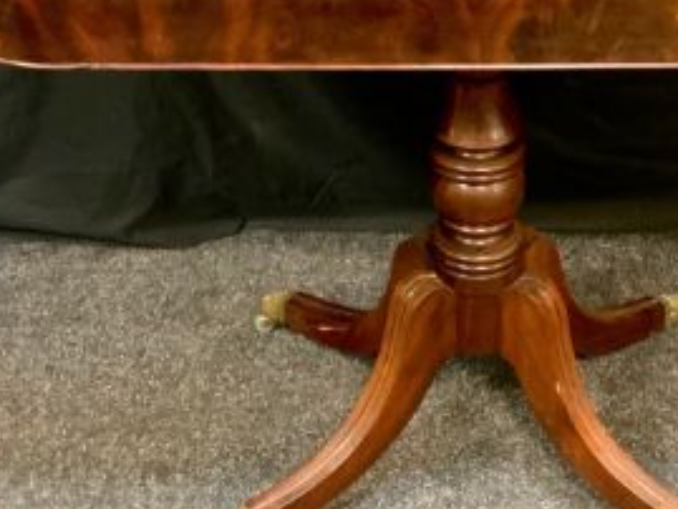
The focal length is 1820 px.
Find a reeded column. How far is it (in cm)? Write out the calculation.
Pixel: (477, 185)
Edges: (477, 291), (480, 74)
Span in the image = √((480 - 477)² + (291 - 74)²) = 217 px
Real span ≈ 20.0 cm
Depth = focal length × real span / span in the image = 1820 × 20.0 / 217 = 167.7 cm
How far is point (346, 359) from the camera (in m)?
1.97
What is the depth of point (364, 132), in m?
2.13
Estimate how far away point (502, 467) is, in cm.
183.3
